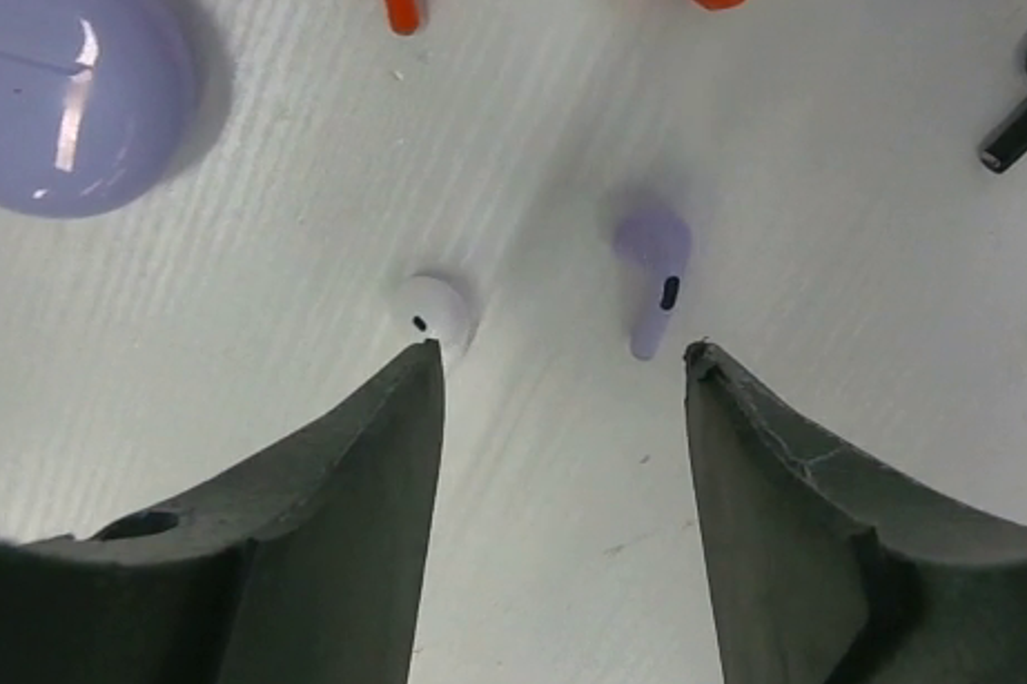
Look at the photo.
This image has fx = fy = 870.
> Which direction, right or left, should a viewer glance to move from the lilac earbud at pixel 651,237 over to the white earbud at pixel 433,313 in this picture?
Left
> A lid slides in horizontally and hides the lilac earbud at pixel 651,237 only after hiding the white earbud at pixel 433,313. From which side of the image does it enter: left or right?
Left
